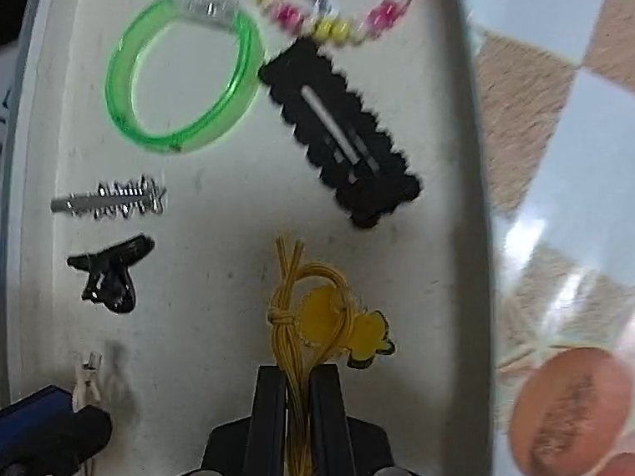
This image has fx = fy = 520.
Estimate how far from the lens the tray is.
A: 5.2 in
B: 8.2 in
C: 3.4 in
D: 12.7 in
B

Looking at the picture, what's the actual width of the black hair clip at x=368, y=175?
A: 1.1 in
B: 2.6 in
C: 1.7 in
A

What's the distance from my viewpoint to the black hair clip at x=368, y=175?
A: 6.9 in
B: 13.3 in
A

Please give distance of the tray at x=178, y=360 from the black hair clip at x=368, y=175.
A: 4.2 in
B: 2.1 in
A

